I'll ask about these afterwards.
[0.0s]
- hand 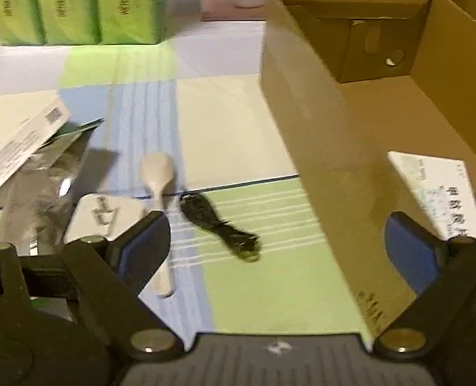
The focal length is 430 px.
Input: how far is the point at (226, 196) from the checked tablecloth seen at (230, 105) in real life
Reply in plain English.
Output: Roughly 5 inches in a straight line.
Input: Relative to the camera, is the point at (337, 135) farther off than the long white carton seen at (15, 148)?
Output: no
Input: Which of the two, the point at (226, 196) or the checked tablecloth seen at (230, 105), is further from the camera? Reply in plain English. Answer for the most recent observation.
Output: The checked tablecloth seen at (230, 105), by depth.
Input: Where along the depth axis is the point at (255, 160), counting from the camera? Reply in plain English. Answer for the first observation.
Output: The point at (255, 160) sits about 16 inches away.
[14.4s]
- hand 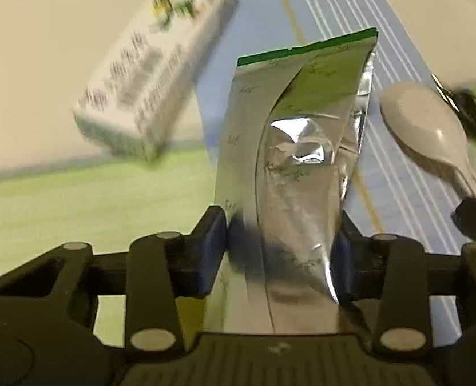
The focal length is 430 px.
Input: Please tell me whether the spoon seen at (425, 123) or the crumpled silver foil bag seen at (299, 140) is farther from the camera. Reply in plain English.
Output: The spoon lies farther out.
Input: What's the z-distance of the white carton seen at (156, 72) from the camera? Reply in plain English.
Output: 8 inches or so.
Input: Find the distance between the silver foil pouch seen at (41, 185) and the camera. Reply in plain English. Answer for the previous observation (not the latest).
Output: I'd estimate 12 inches.
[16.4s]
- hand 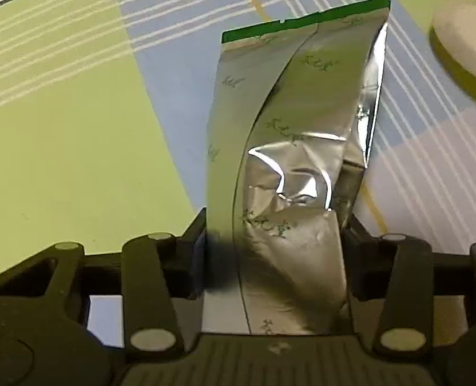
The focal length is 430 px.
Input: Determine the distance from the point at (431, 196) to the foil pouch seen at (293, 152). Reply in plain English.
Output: Approximately 4 inches.
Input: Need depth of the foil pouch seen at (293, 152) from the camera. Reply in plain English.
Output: Close to 5 inches.
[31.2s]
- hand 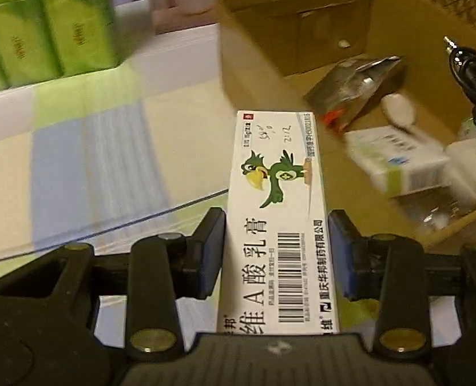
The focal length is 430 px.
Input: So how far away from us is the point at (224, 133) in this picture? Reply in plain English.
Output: Approximately 18 inches.
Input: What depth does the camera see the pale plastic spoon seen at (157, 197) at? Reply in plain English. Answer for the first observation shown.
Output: It's roughly 14 inches from the lens.
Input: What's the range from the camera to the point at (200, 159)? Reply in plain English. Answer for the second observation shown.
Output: Depth: 8 inches.
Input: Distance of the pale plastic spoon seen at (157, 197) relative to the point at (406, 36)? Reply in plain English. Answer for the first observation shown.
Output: Approximately 14 inches.
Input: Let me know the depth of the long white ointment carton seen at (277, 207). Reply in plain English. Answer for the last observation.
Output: It's 6 inches away.
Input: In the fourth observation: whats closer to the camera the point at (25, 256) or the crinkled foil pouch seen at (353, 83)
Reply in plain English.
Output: The closer one is the point at (25, 256).
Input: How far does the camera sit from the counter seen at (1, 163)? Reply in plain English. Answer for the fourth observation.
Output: The camera is 18 inches from the counter seen at (1, 163).
